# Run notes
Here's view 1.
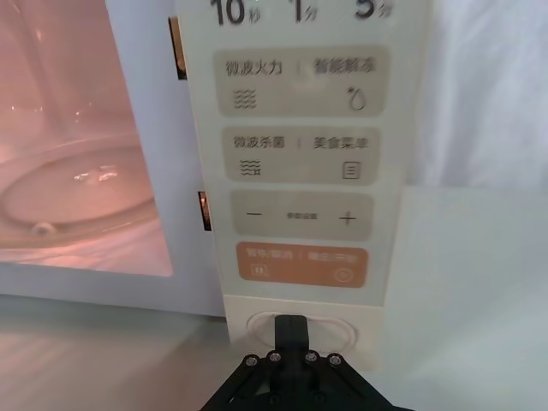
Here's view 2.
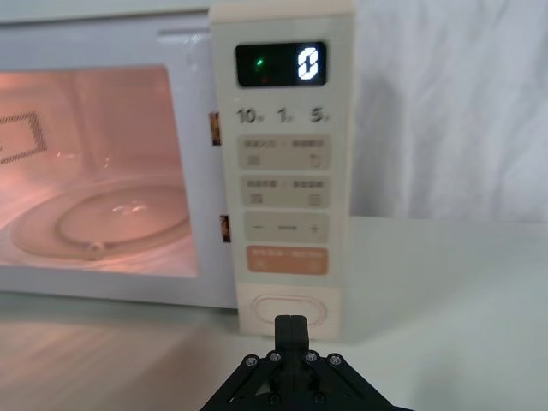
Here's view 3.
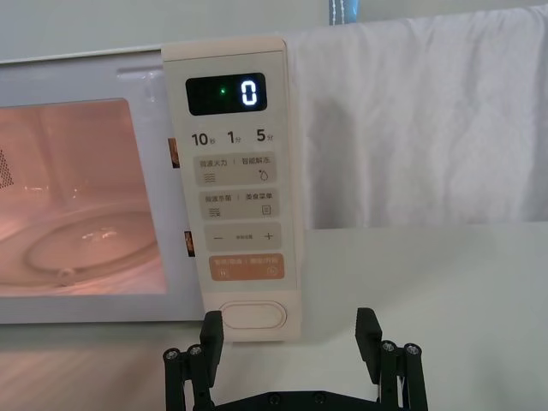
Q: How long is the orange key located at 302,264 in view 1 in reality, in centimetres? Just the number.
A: 5.9
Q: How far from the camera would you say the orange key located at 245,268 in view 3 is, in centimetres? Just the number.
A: 26.8
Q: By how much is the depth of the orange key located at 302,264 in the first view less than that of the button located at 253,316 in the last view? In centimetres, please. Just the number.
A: 13.0
